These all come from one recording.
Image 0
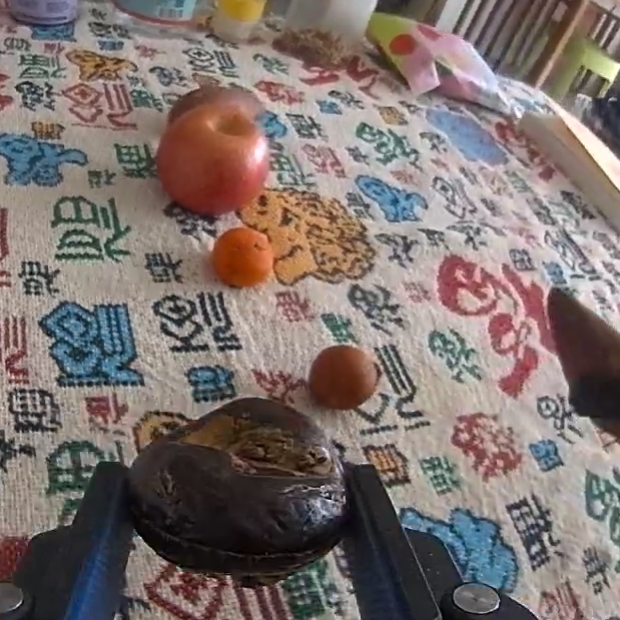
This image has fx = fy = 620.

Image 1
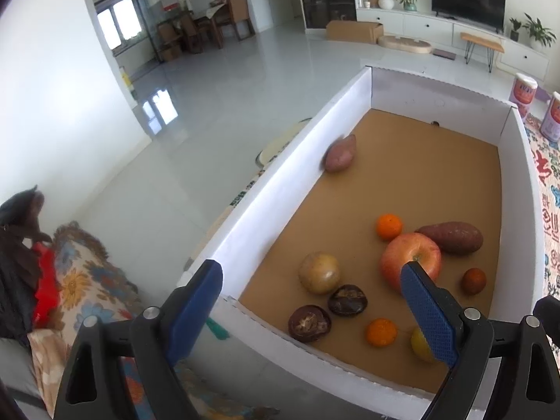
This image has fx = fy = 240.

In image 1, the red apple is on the right.
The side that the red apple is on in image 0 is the left.
